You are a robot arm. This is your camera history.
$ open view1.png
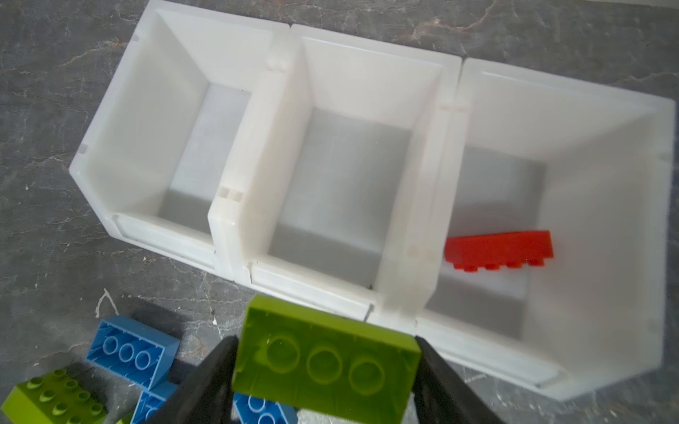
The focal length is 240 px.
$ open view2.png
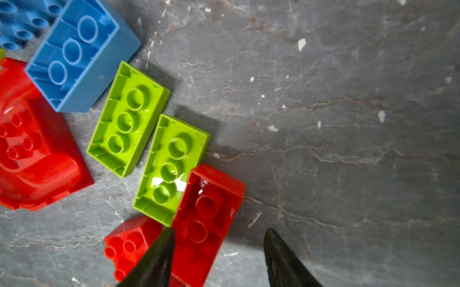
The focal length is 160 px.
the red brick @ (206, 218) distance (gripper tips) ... 0.013 m
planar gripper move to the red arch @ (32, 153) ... 0.130 m to the left / 0.031 m up
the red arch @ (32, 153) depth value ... 0.112 m
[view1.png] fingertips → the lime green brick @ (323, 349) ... 0.013 m
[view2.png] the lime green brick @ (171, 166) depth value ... 0.106 m
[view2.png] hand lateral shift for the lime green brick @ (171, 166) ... 0.031 m to the left
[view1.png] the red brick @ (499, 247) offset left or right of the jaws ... 0.129 m to the right
